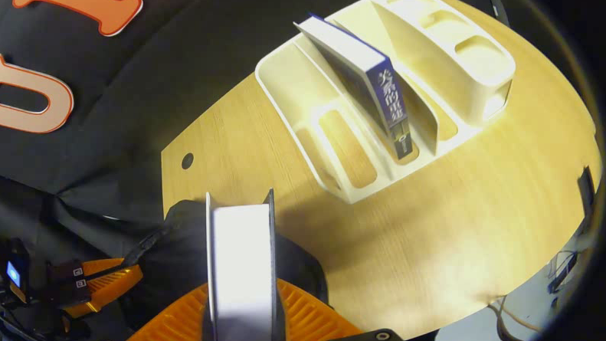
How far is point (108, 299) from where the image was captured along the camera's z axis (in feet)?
0.614

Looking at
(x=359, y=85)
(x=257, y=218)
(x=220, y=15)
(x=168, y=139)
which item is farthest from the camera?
(x=168, y=139)

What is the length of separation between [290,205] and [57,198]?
0.993 m

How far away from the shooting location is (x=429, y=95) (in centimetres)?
40.2

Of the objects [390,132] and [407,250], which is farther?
[407,250]

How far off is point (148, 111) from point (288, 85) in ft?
1.488

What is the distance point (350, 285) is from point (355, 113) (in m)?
0.343

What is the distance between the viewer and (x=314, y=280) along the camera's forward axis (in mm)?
367

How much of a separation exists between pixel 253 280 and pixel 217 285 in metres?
0.019

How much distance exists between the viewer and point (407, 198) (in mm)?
363

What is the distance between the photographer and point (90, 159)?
0.622 meters

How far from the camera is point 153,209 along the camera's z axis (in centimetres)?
97.9

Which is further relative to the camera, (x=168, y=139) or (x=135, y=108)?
(x=168, y=139)

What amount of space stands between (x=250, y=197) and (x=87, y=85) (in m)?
0.514

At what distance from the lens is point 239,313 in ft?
0.350

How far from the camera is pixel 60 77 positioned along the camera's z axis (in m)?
0.307

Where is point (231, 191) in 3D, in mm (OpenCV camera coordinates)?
(-167, 58, 559)

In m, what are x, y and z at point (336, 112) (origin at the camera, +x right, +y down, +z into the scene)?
(0.072, -0.130, 0.477)

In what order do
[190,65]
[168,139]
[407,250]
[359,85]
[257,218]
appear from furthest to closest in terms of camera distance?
1. [168,139]
2. [190,65]
3. [407,250]
4. [359,85]
5. [257,218]

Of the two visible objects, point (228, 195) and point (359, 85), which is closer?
point (359, 85)

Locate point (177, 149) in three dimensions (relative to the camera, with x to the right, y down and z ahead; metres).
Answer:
(-0.414, -0.086, 0.738)

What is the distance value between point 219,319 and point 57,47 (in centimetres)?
60.6

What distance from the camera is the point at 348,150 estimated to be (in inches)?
17.55
